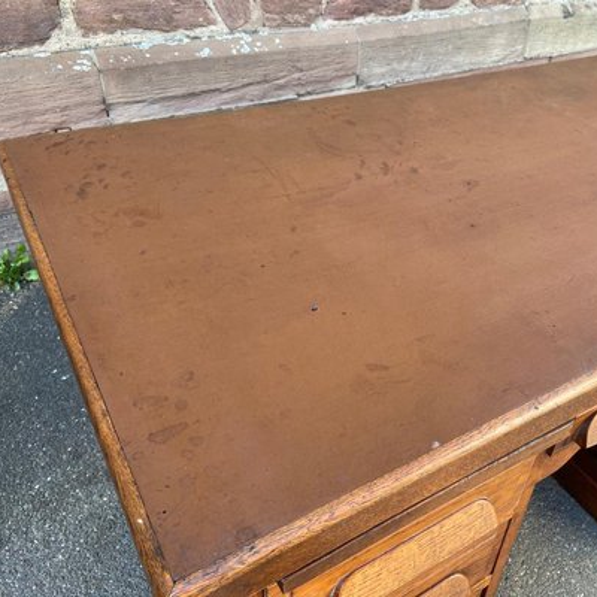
Prompt: What distance is the sandstone block at pixel (224,73) from the camera at?
Response: The distance from the camera to the sandstone block at pixel (224,73) is 2.01 metres.

Prompt: What is the real-world size of the sandstone block at pixel (224,73) at its longest?
Response: Physically, the sandstone block at pixel (224,73) is about 0.55 metres in length.

